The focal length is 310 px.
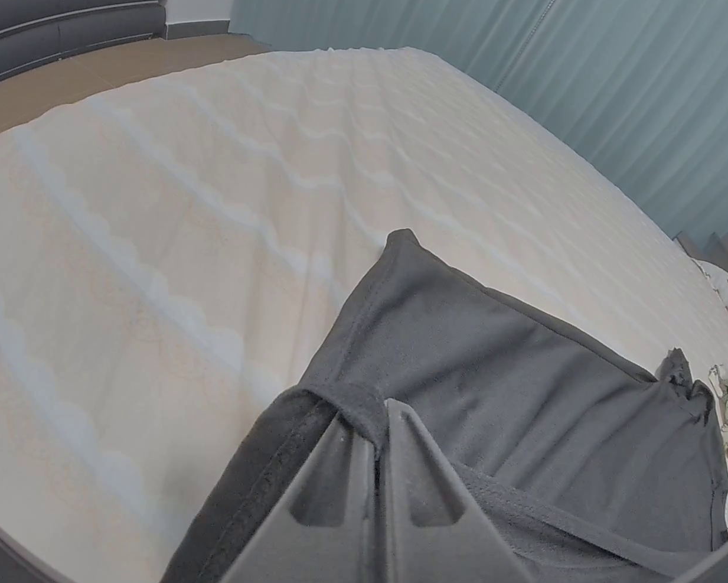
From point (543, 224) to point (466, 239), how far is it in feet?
0.610

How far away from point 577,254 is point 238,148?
44.8cm

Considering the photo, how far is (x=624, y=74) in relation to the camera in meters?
0.867

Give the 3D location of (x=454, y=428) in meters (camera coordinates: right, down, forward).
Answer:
(0.049, 0.076, 0.160)

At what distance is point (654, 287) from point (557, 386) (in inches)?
20.93

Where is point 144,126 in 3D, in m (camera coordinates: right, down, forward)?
(-0.187, -0.133, 0.203)

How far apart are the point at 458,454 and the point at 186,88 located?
1.277 ft

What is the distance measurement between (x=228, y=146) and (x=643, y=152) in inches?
68.74

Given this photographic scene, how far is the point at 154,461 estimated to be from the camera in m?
0.110

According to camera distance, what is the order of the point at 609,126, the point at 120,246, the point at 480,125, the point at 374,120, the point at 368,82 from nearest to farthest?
1. the point at 120,246
2. the point at 374,120
3. the point at 368,82
4. the point at 480,125
5. the point at 609,126

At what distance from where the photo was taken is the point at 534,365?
0.686 ft

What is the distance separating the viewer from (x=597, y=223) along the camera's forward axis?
1.724 feet

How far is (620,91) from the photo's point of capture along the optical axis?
36.33 inches

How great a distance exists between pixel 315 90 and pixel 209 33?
1995 mm

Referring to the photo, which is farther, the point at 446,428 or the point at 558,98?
the point at 558,98

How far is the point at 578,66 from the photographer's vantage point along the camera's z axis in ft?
3.106

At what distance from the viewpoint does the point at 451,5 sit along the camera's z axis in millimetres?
1001

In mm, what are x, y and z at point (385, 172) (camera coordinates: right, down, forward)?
(21, -121, 299)

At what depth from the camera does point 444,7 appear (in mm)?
1021

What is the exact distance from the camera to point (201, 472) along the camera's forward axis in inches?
4.58

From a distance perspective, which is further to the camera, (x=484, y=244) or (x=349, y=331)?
(x=484, y=244)

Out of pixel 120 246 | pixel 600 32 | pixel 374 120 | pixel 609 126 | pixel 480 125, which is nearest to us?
pixel 120 246

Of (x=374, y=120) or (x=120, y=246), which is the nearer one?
(x=120, y=246)
